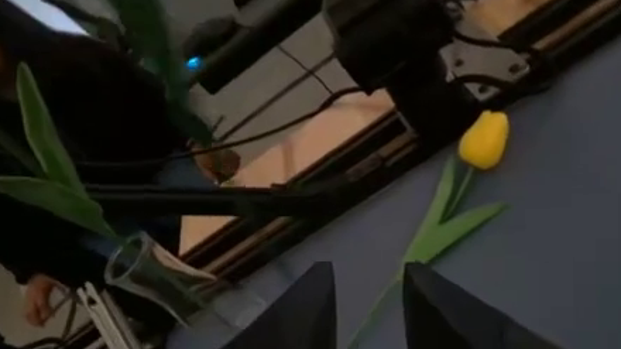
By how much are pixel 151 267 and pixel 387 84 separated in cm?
24.0

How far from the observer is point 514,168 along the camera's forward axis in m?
0.355

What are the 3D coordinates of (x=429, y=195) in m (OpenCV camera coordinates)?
(0.103, 0.019, 0.392)

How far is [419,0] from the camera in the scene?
343 mm

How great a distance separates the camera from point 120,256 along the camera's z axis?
35.1 centimetres

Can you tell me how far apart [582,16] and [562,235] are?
0.695ft

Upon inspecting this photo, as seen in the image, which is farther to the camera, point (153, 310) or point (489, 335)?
point (153, 310)

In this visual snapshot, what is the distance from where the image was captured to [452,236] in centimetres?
34.1

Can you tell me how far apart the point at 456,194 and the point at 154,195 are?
0.254 metres

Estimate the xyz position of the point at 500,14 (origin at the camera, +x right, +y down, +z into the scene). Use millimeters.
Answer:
(197, -165, 476)

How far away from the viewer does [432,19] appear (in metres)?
0.350

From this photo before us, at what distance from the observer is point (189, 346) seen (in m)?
0.462

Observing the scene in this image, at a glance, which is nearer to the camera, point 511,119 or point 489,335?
point 489,335

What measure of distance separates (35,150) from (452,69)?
1.095ft

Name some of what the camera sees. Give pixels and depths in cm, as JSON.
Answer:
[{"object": "yellow tulip", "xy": [483, 140], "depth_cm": 34.8}]

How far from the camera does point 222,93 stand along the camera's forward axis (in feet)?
2.747

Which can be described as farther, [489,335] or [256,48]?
[256,48]

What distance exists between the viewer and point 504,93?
1.283ft
